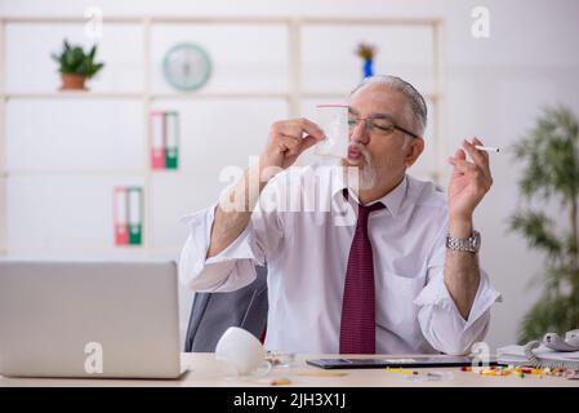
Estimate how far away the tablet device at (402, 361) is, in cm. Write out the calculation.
Opposite edges: (307, 364), (496, 360)
Physical size ≈ 35.0 cm
Size in pixels = √((496 − 307)² + (364 − 360)²) = 189 px
Focal length ≈ 920 px
Depth = focal length × physical size / size in pixels = 920 × 35.0 / 189 = 170.4 cm
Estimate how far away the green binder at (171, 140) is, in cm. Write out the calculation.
Opposite edges: (172, 111), (171, 170)
Physical size ≈ 28.6 cm
Size in pixels = √((172 − 171)² + (170 − 111)²) = 59 px
Depth = focal length × physical size / size in pixels = 920 × 28.6 / 59 = 446.0 cm
